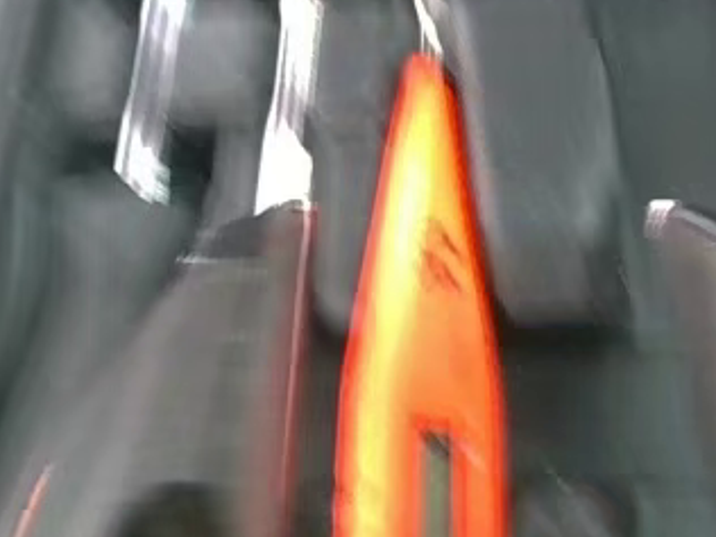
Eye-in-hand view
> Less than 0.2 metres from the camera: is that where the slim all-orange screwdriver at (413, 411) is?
Yes.
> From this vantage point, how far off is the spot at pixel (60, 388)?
11.6 centimetres.
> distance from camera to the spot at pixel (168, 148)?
13.1 centimetres.
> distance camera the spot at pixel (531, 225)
11.1 centimetres.
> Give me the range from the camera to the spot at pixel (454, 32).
12.6 centimetres.
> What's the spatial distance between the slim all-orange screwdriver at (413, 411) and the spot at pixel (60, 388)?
4.6 centimetres.
